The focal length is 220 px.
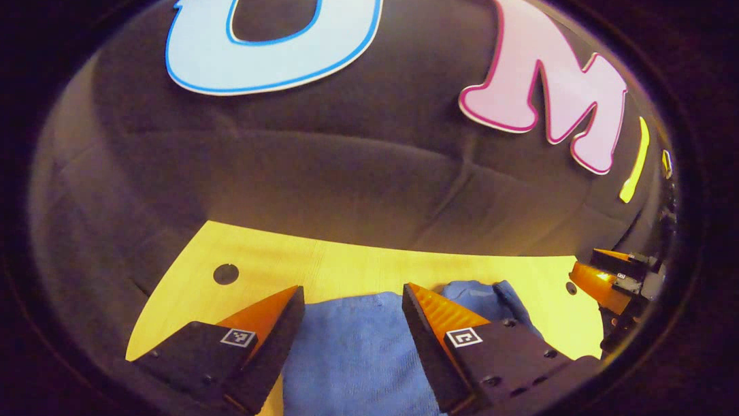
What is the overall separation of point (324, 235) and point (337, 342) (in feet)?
0.688

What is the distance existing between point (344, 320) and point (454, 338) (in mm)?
269

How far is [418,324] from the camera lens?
0.097m

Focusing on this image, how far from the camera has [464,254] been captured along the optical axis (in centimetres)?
44.7

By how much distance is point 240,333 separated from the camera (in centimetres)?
6.5

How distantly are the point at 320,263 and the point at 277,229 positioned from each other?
0.108 metres

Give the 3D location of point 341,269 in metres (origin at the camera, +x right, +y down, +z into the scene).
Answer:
(-0.048, 0.122, 0.360)

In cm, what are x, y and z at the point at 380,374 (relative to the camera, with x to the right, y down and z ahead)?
(2.3, 26.6, 22.1)

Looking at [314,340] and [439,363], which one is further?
[314,340]

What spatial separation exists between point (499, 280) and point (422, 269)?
8.44 inches

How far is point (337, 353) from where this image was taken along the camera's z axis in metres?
0.242

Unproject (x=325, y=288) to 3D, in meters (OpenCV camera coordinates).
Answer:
(-0.070, 0.149, 0.327)

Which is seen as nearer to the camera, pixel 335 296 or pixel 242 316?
pixel 242 316

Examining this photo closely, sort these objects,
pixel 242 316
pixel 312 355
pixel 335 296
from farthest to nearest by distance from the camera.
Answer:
pixel 335 296 → pixel 312 355 → pixel 242 316

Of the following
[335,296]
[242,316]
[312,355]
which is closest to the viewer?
[242,316]

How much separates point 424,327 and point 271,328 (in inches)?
2.87

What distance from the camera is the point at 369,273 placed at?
1.206ft

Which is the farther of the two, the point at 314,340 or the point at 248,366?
the point at 314,340

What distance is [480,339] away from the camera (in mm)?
63

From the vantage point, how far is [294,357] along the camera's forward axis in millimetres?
221

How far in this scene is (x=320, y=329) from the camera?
26.8 cm

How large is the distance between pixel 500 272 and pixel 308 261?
43.8cm

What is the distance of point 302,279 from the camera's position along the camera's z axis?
0.330 meters
